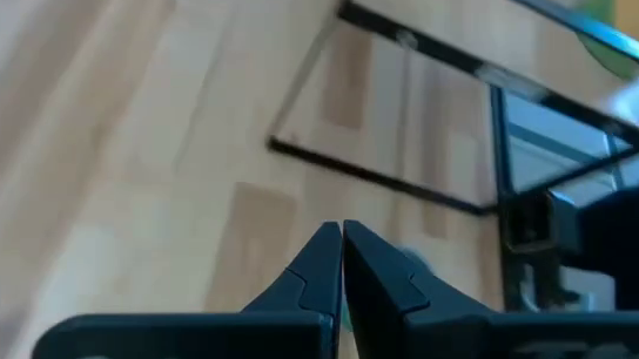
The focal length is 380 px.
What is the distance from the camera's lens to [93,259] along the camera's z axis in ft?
0.721

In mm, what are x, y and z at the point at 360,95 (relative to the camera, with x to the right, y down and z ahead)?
(36, -75, 340)

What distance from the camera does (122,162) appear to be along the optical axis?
0.245 m

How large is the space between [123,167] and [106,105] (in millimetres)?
48

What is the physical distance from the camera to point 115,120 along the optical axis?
0.253 m

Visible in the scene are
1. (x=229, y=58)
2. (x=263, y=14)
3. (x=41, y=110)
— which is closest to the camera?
(x=41, y=110)

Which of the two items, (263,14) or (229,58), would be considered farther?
(263,14)

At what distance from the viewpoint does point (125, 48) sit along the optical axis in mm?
274

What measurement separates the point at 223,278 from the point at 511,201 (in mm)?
244

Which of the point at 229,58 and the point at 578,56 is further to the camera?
the point at 229,58

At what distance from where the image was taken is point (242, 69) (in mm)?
305

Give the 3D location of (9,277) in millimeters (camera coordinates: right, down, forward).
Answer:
(-170, 54, 202)

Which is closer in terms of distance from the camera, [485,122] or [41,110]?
[41,110]

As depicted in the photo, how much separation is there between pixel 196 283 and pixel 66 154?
117 millimetres

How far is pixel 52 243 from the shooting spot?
21.5cm

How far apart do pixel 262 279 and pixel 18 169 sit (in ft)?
0.539

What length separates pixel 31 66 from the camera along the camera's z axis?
245 mm

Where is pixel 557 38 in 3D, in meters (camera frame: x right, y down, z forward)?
(0.133, -0.080, 0.215)

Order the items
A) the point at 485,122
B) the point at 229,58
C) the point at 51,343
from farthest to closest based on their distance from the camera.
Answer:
the point at 485,122, the point at 229,58, the point at 51,343

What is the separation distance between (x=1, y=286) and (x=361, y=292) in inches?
8.57

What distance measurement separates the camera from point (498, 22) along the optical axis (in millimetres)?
200

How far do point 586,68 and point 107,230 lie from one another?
294mm

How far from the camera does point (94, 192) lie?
9.15 inches
